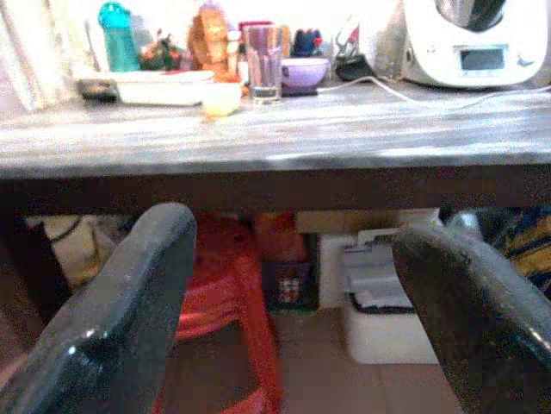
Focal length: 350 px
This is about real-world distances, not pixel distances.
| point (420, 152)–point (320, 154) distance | 121 mm |
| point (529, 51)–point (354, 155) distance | 607 mm |
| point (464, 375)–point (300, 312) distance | 1115 mm |
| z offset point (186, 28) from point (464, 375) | 847 mm |
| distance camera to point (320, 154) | 434 mm |
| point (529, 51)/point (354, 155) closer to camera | Point (354, 155) |
